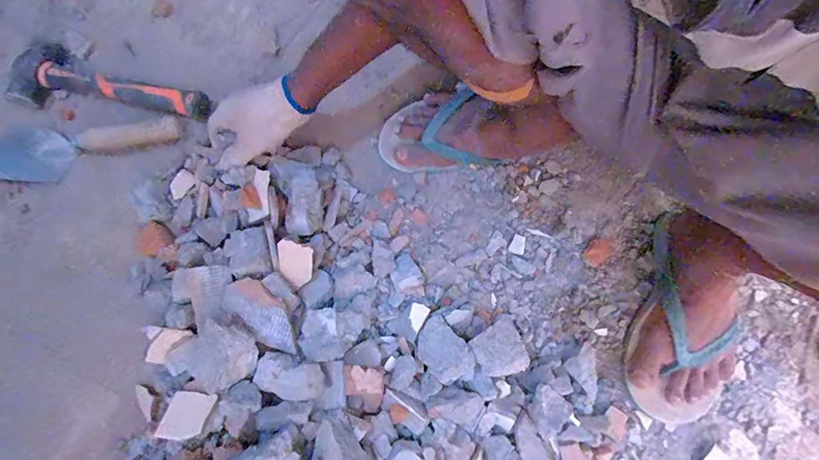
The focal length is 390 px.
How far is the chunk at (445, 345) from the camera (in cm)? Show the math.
Edge pixels: (422, 328), (471, 378)
Real size ≈ 8.0 cm
Apparent size = √((471 − 422)² + (378 − 328)²) = 70 px
Depth = focal length × real size ÷ apparent size = 390 × 8.0 ÷ 70 = 44.6 cm
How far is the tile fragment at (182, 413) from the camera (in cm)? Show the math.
Edge pixels: (153, 435), (217, 396)
Real size ≈ 7.9 cm
Apparent size = √((217 − 153)² + (435 − 396)²) = 75 px
Depth = focal length × real size ÷ apparent size = 390 × 7.9 ÷ 75 = 41.1 cm
